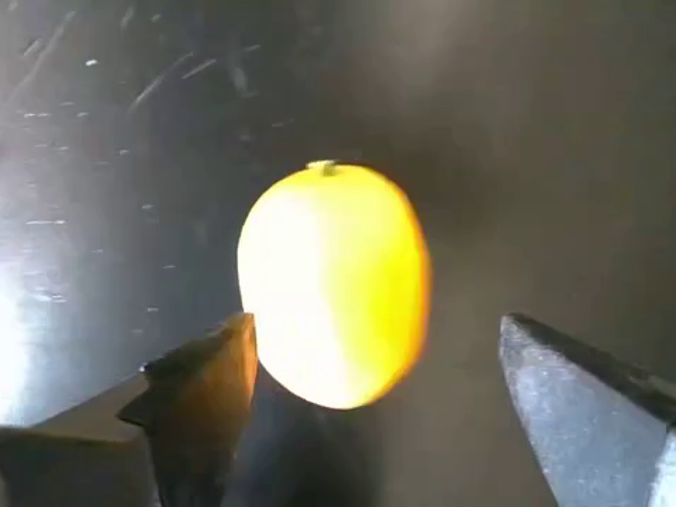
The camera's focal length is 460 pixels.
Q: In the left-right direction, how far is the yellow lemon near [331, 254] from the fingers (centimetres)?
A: left 1.3 centimeters
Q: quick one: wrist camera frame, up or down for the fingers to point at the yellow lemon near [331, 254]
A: up
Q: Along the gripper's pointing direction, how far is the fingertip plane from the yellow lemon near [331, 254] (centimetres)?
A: 1.1 centimeters
